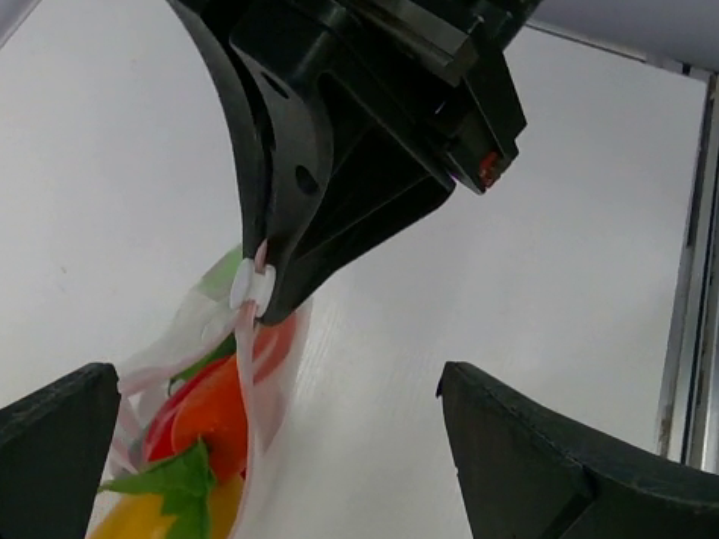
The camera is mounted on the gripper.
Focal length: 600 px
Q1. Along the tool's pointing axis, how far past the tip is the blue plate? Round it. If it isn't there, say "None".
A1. None

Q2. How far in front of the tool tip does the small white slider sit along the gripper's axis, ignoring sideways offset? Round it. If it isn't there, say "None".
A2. About 0.04 metres

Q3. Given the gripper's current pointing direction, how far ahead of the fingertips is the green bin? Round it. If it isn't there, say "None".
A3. None

